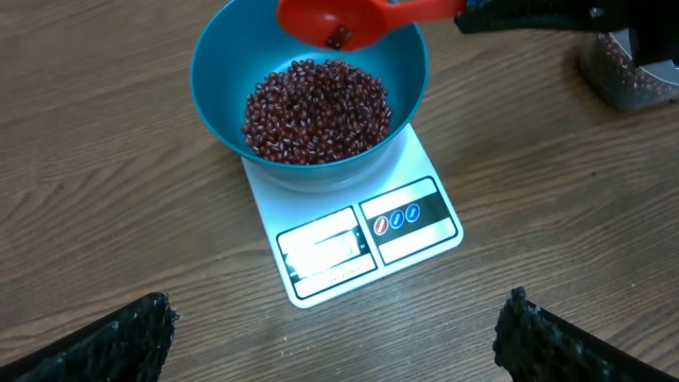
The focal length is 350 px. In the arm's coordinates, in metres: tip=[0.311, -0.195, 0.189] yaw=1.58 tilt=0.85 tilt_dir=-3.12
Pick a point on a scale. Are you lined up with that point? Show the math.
Scale: pixel (354, 227)
Spot straight below the gripper: (342, 326)
Error right in the picture ~ 0.010 m
Error up in the picture ~ 0.076 m
Picture right, in the arm's axes = (cos(yaw), sin(yaw)) = (cos(1.58), sin(1.58)) = (-0.009, 1.000)
Picture up, in the arm's axes = (-sin(yaw), cos(yaw)) = (-1.000, -0.009)
Move = error right * picture right + error up * picture up = 0.010 * (-0.009, 1.000) + 0.076 * (-1.000, -0.009) = (-0.076, 0.009) m
Goal = tip + move = (0.311, -0.195) + (-0.076, 0.009) = (0.235, -0.186) m
Length of the move = sqrt((-0.076)**2 + 0.009**2) = 0.077 m
Lined up (within 0.02 m)? 0.077 >= 0.02, so no
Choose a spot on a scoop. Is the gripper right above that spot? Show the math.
Scoop: pixel (337, 24)
Spot straight below the gripper: (342, 326)
Error right in the picture ~ -0.003 m
Error up in the picture ~ 0.166 m
Picture right, in the arm's axes = (cos(yaw), sin(yaw)) = (cos(1.58), sin(1.58)) = (-0.009, 1.000)
Picture up, in the arm's axes = (-sin(yaw), cos(yaw)) = (-1.000, -0.009)
Move = error right * picture right + error up * picture up = -0.003 * (-0.009, 1.000) + 0.166 * (-1.000, -0.009) = (-0.166, -0.004) m
Goal = tip + move = (0.311, -0.195) + (-0.166, -0.004) = (0.145, -0.199) m
Length of the move = sqrt((-0.166)**2 + (-0.004)**2) = 0.166 m
Lined up (within 0.02 m)? 0.166 >= 0.02, so no
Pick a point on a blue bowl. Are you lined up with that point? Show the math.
Blue bowl: pixel (246, 49)
Spot straight below the gripper: (342, 326)
Error right in the picture ~ -0.081 m
Error up in the picture ~ 0.213 m
Picture right, in the arm's axes = (cos(yaw), sin(yaw)) = (cos(1.58), sin(1.58)) = (-0.009, 1.000)
Picture up, in the arm's axes = (-sin(yaw), cos(yaw)) = (-1.000, -0.009)
Move = error right * picture right + error up * picture up = -0.081 * (-0.009, 1.000) + 0.213 * (-1.000, -0.009) = (-0.212, -0.083) m
Goal = tip + move = (0.311, -0.195) + (-0.212, -0.083) = (0.099, -0.278) m
Length of the move = sqrt((-0.212)**2 + (-0.083)**2) = 0.228 m
Lined up (within 0.02 m)? 0.228 >= 0.02, so no
